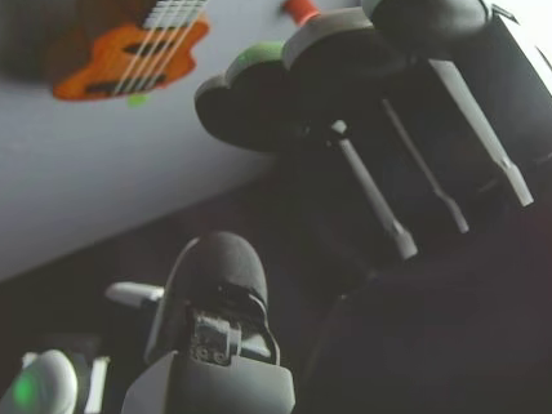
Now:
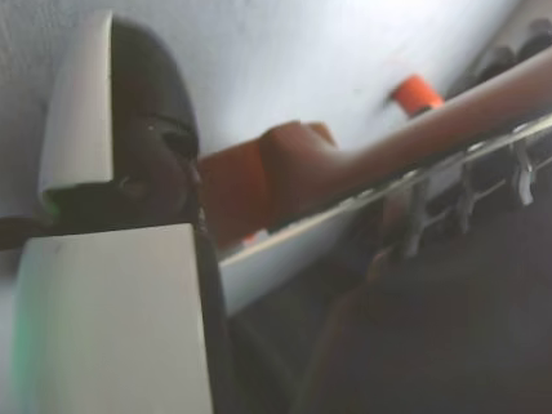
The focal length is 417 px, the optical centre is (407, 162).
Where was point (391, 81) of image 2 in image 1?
out of view
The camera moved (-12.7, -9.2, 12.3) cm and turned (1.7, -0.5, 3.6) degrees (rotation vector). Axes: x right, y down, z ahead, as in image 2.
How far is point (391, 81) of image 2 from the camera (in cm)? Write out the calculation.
Match in image 1: out of view, so can't triangulate
Depth by eye ~ 32.6 cm
